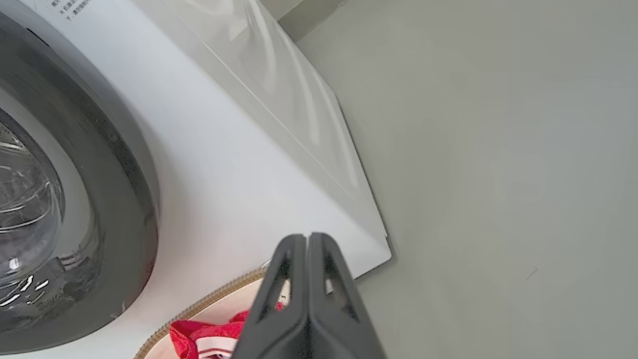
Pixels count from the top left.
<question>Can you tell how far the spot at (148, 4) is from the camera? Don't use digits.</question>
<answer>forty centimetres</answer>
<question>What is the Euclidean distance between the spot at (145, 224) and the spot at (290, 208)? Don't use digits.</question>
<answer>sixteen centimetres</answer>
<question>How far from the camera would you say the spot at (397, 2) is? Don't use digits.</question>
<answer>one hundred ten centimetres</answer>
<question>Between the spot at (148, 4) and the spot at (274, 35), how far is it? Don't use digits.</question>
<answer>forty-one centimetres</answer>
